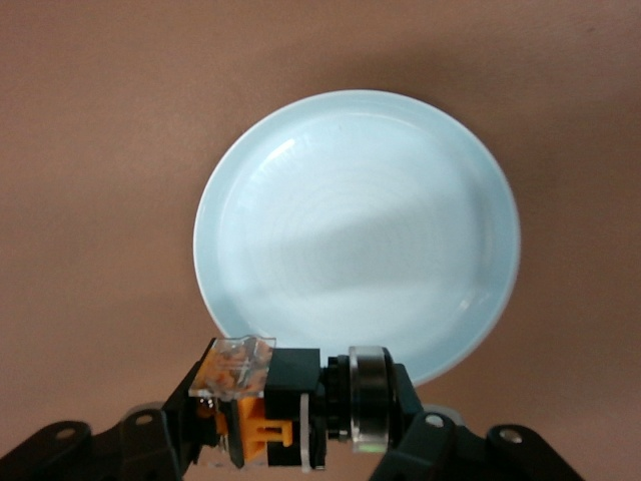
Locate the light blue plate and estimate the distance from the camera (centimetres). x=361, y=230, 23.0 cm
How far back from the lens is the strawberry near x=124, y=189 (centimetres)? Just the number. Not visible.
